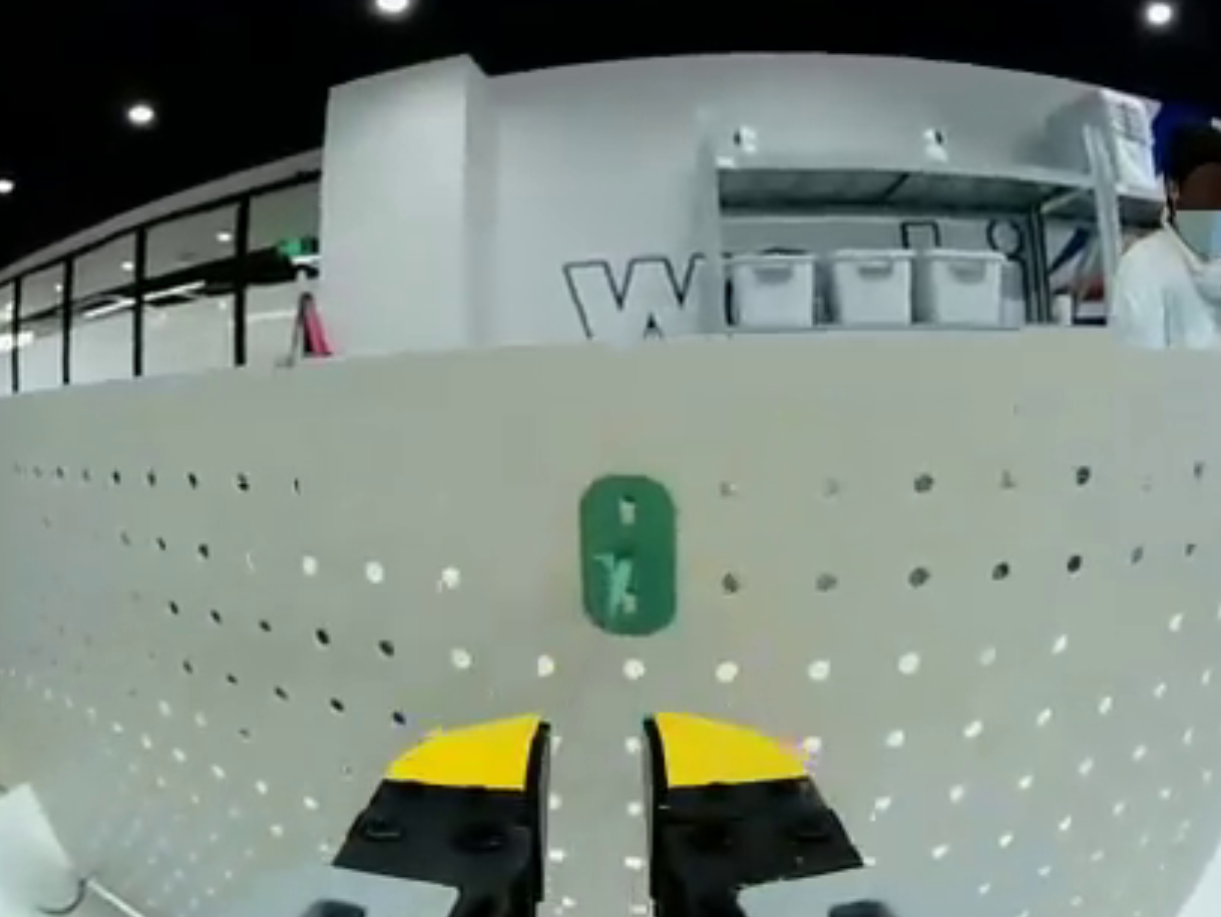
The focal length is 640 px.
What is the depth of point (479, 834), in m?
0.061
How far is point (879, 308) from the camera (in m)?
1.887
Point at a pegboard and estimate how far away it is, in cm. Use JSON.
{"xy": [227, 581], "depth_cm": 19.4}
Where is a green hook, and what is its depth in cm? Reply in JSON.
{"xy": [627, 551], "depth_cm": 16.5}
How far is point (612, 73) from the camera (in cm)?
253.1
